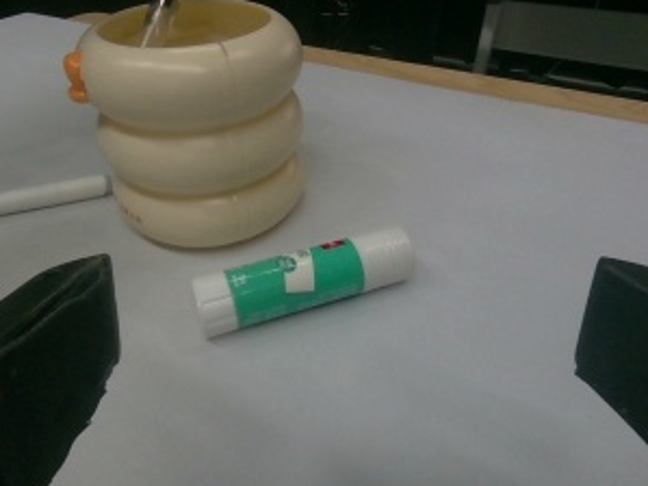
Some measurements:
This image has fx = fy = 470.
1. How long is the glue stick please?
0.10 m
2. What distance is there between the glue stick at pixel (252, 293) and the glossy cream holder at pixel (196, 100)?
0.08 m
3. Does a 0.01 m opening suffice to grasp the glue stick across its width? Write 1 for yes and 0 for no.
0
